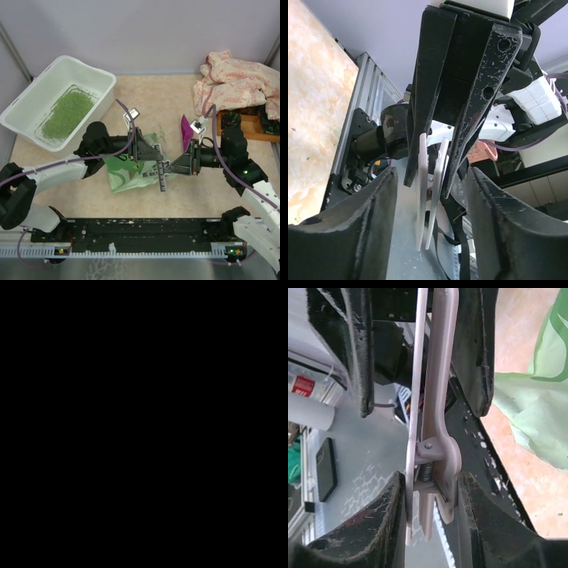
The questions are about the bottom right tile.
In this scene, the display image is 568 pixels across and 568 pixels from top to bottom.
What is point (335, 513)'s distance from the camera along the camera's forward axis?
0.736m

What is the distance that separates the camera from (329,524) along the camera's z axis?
2.461 ft

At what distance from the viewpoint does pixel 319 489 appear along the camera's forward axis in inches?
32.08

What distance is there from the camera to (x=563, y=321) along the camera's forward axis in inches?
13.56

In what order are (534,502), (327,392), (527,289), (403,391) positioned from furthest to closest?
(327,392), (403,391), (527,289), (534,502)

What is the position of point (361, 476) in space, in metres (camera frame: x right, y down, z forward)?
(-0.134, 0.098, 0.692)

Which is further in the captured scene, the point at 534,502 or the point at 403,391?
the point at 403,391

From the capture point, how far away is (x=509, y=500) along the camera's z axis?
1.288 ft

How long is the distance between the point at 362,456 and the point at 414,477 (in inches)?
22.95

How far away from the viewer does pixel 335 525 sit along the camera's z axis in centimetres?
72.5

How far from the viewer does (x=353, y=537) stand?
79 mm

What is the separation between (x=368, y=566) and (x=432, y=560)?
1.415ft

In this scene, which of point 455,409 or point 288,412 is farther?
point 288,412

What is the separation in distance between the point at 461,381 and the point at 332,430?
775 mm

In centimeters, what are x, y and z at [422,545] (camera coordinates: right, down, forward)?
(-0.7, 17.0, 48.7)

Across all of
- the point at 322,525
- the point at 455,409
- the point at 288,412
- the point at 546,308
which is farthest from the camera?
the point at 288,412

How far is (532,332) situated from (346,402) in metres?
0.556

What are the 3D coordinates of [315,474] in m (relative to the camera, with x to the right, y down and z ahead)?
(-0.286, 0.118, 0.877)

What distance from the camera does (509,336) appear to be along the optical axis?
0.463 m

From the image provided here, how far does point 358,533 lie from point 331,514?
71.8 centimetres

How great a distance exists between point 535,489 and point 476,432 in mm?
128

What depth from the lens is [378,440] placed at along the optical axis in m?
0.679
